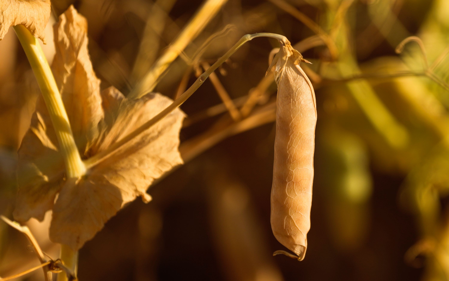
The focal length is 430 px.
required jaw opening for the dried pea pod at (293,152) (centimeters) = 1.0
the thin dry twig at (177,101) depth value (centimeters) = 12.4
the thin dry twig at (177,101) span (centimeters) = 6.5
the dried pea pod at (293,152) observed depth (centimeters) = 11.9
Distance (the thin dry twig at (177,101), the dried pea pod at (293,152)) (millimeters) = 36
